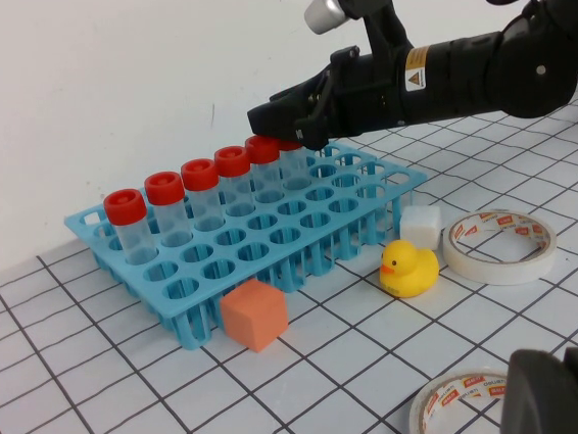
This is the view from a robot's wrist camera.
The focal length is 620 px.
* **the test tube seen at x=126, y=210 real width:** 23mm
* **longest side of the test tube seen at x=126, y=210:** 57mm
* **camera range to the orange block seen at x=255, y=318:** 437mm
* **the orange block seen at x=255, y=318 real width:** 52mm
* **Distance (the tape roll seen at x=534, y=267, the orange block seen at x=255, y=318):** 222mm
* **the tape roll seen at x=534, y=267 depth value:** 489mm
